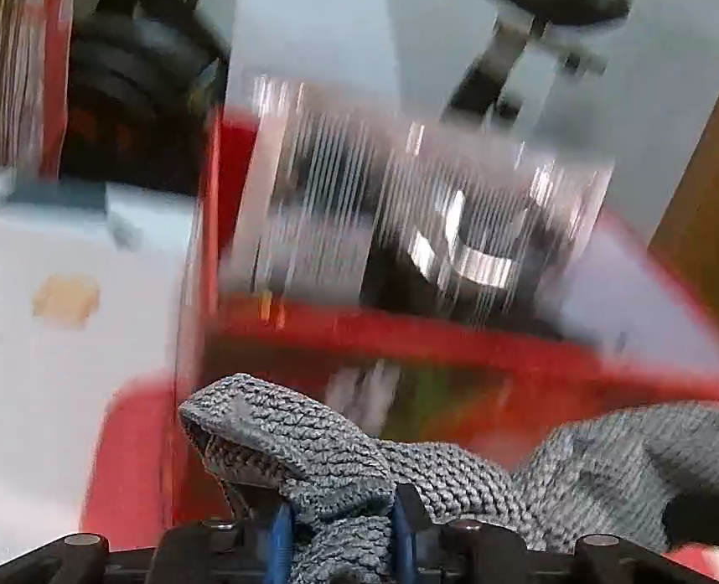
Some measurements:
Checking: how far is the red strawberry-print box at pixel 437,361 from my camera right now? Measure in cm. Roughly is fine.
23

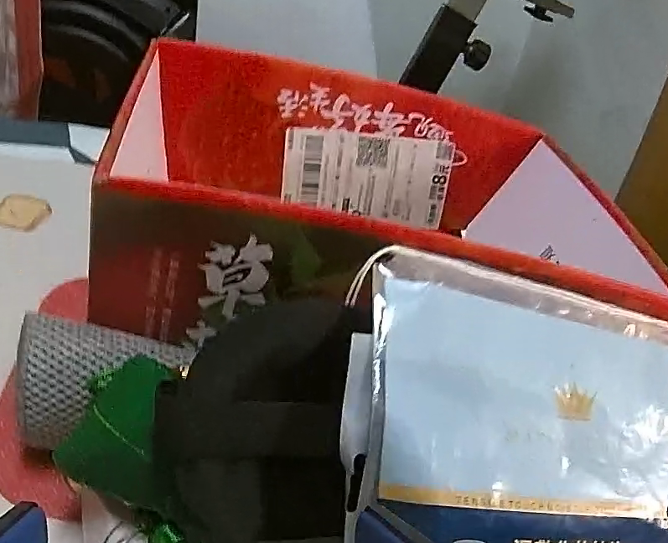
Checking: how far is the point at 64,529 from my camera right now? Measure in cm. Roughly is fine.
23

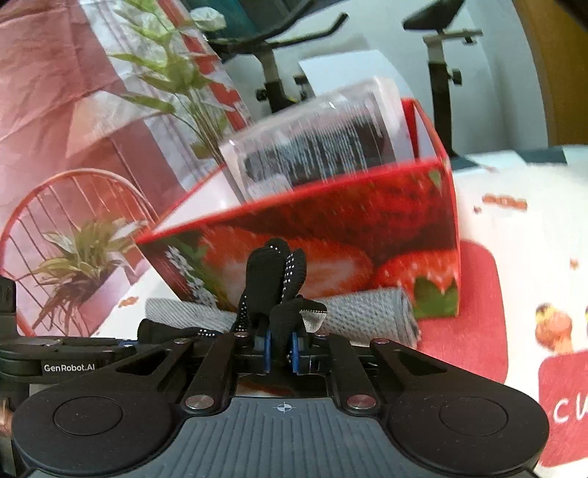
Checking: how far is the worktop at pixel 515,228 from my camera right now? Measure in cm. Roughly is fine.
20

